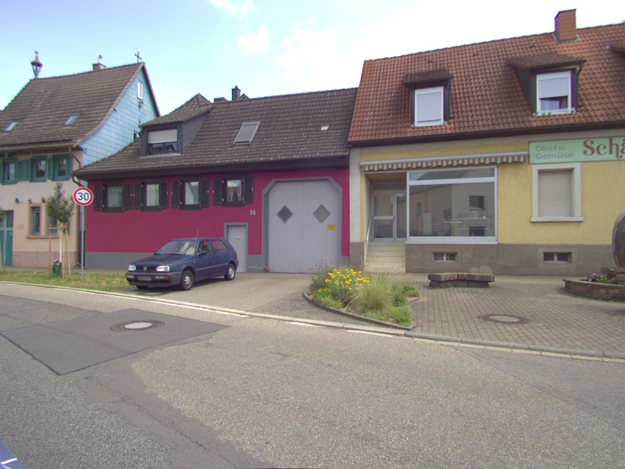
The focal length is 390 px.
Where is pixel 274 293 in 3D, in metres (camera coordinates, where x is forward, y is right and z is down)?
(9.90, -0.97, 1.47)

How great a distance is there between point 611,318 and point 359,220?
8.86 meters

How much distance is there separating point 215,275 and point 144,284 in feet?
7.66

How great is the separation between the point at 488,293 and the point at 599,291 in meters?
2.14

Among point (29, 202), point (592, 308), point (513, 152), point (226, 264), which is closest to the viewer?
point (592, 308)

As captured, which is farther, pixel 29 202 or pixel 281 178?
pixel 29 202

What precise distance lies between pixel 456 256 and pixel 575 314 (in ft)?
22.8

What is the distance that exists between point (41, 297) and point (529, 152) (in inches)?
598

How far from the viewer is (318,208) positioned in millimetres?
15432

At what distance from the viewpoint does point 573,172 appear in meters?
13.2

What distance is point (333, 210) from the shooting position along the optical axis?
1533cm

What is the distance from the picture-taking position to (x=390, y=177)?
1547 centimetres

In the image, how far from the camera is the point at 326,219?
1537cm

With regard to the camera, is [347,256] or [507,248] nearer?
[507,248]

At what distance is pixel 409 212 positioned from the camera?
53.6 ft

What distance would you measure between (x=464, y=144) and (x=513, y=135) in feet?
4.94

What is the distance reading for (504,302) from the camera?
8.25m

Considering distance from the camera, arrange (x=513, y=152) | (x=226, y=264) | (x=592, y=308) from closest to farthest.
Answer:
(x=592, y=308)
(x=226, y=264)
(x=513, y=152)

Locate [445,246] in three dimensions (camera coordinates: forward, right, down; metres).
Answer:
(13.91, 4.58, 0.41)

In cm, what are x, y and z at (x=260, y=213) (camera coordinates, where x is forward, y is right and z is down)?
(1582, -213, -81)

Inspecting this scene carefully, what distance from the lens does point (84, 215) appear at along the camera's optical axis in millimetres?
18796

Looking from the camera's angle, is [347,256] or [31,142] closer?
[347,256]

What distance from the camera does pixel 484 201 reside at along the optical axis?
17510 mm
